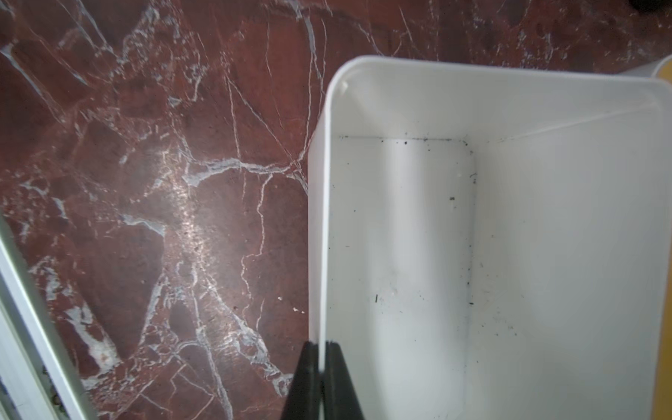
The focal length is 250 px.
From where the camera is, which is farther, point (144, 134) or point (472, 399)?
point (472, 399)

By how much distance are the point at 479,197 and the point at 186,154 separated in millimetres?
215

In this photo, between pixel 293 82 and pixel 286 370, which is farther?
pixel 286 370

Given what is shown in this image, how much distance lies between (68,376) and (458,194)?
1.048 feet

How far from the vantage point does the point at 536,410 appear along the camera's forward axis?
0.151m

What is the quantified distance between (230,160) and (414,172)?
5.26 inches

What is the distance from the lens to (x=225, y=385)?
199 mm

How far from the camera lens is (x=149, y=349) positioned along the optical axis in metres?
0.186

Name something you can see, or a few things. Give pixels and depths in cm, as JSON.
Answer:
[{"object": "open white box", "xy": [512, 224], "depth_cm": 16.5}]

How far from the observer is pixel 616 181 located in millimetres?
115

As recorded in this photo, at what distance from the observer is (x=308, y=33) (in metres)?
0.179

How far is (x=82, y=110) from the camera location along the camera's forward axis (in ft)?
0.525

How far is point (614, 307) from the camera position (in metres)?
0.117

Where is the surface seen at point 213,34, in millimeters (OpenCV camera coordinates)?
(-84, -112, 169)

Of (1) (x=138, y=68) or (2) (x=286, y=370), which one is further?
(2) (x=286, y=370)

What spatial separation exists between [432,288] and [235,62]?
0.212 meters

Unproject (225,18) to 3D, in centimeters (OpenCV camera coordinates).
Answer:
(-7.6, -12.2, 16.9)

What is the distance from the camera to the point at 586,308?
0.416 feet
